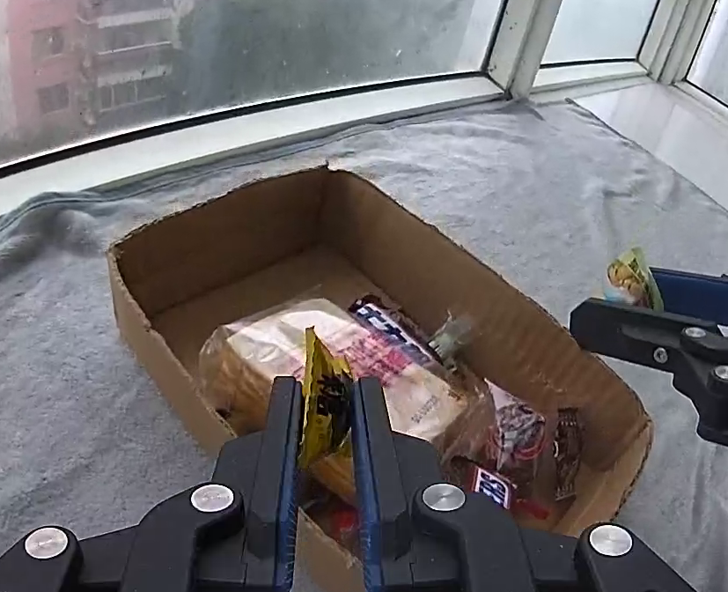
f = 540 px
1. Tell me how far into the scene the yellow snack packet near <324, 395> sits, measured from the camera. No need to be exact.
12 cm or so.
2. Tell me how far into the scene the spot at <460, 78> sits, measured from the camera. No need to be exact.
65 cm or so.
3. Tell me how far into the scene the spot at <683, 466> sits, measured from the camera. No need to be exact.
30 cm or so.
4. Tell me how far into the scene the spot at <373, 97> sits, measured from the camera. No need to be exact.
54 cm or so.
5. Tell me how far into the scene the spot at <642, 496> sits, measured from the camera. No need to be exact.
28 cm or so.
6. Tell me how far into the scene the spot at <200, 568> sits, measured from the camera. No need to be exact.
7 cm or so.
